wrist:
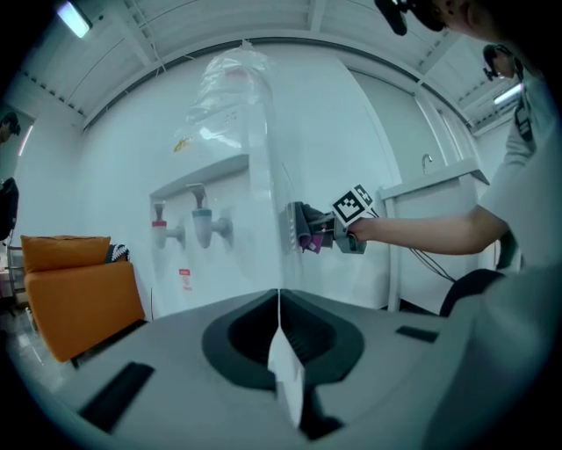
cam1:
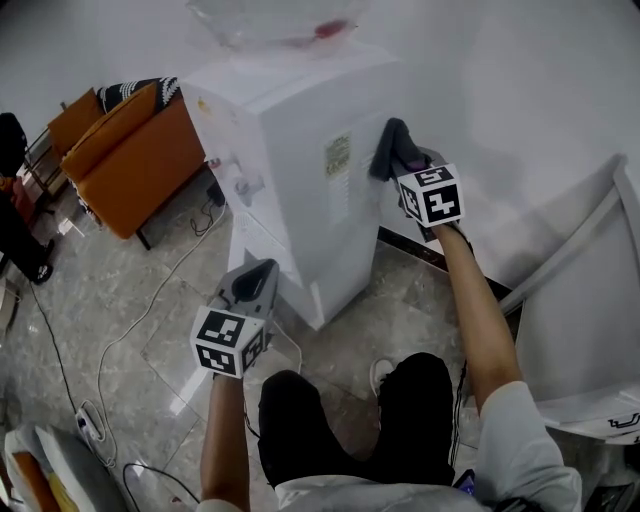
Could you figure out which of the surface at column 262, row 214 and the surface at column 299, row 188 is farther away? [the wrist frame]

The surface at column 299, row 188

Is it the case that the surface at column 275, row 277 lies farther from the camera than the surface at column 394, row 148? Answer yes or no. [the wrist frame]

No

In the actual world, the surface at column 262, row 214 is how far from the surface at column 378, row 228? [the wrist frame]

277 mm

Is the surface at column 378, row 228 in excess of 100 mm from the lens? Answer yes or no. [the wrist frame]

Yes

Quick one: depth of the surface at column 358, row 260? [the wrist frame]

620 mm

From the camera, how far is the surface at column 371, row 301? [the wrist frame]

607 mm

